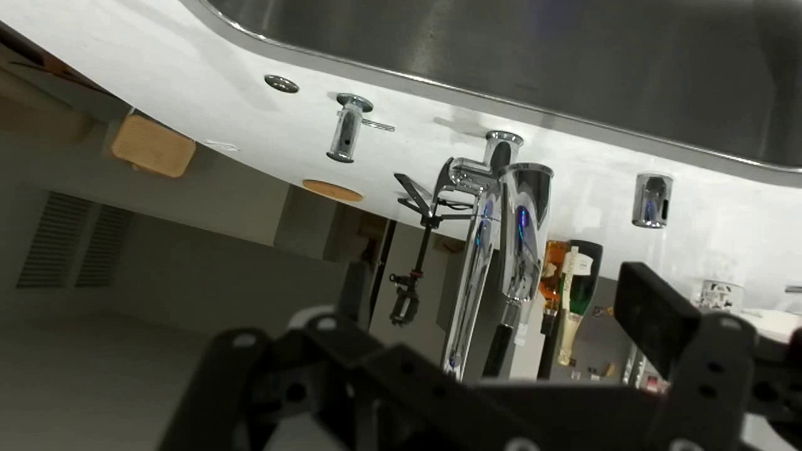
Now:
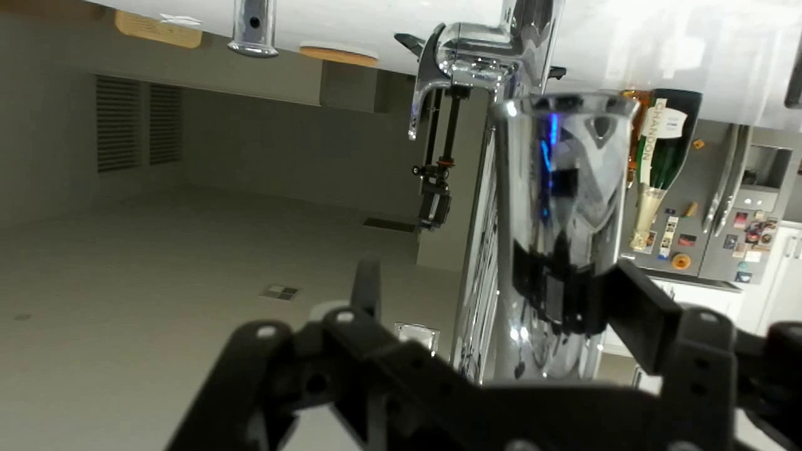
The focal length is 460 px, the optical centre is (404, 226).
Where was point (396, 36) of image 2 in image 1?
[395, 175]
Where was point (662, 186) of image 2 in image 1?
[578, 312]
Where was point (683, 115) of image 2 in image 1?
[590, 259]
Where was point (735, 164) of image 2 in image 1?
hidden
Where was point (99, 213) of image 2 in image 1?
[5, 332]
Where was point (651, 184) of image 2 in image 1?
[571, 309]
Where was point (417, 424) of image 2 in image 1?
on the gripper
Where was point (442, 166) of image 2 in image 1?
[414, 276]
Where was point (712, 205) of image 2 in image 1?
[626, 369]
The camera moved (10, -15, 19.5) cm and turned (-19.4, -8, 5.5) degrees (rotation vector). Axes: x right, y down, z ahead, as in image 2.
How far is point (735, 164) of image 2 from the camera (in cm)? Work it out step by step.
In image 1: hidden, so can't triangulate
Depth ≈ 373.1 cm
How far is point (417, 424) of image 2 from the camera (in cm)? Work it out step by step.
In image 1: it moves with the camera, so can't triangulate
Depth ≈ 8.4 cm
